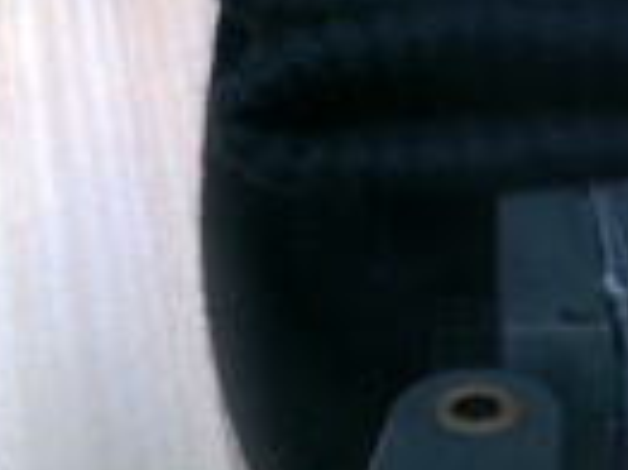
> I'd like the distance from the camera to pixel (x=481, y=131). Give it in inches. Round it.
4 inches
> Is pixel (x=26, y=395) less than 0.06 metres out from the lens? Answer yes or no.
no
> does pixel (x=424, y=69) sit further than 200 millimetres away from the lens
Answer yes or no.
no
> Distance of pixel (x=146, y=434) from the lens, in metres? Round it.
0.12 metres
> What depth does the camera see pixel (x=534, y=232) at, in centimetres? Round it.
8 centimetres
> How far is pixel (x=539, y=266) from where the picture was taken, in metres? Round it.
0.08 metres
